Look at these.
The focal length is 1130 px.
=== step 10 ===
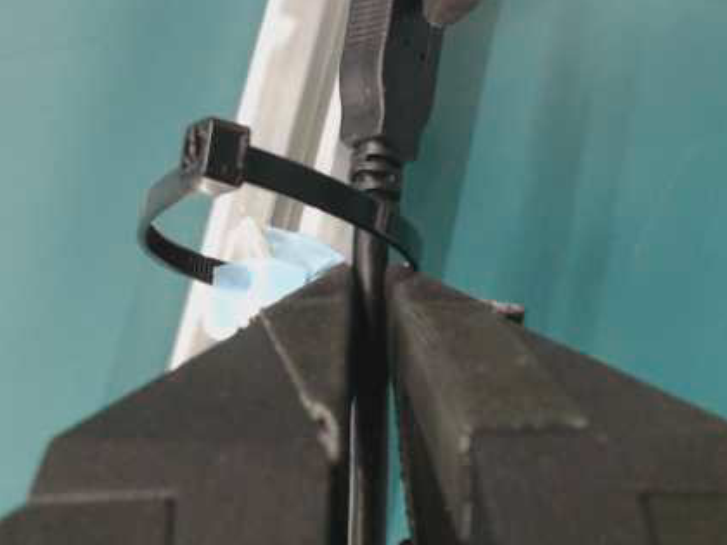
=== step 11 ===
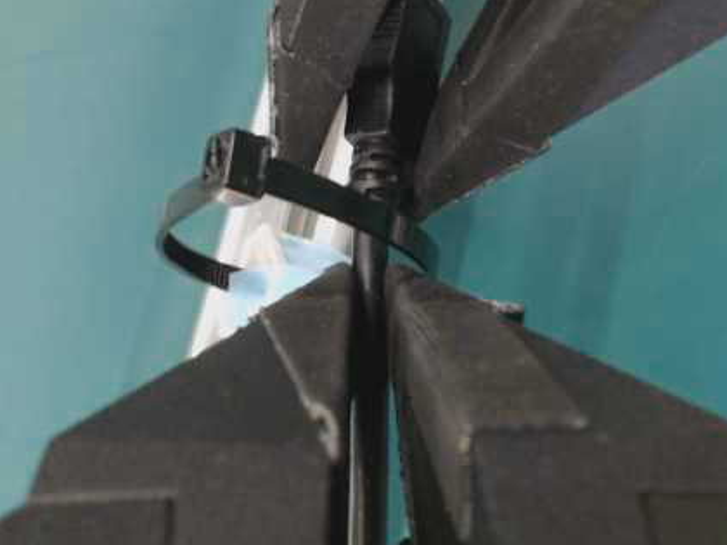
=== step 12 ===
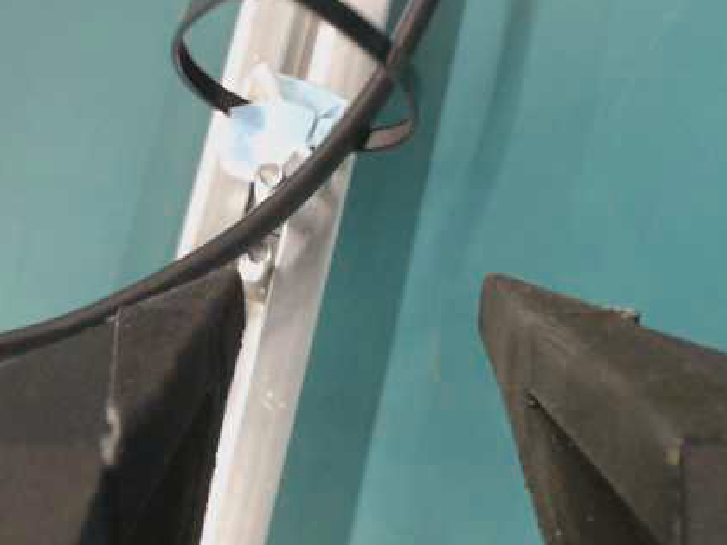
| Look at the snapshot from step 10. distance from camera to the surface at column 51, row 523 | 7 centimeters |
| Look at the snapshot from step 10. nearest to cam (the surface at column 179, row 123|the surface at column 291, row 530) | the surface at column 291, row 530 |
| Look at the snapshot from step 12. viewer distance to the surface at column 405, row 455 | 24 centimeters |
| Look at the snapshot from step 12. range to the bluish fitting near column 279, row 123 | 21 centimeters |
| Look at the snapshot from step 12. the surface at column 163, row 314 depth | 12 centimeters |
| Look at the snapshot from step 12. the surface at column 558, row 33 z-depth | 27 centimeters |
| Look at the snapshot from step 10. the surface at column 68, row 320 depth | 22 centimeters |
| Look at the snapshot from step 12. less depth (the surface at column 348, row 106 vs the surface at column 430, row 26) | the surface at column 348, row 106 |
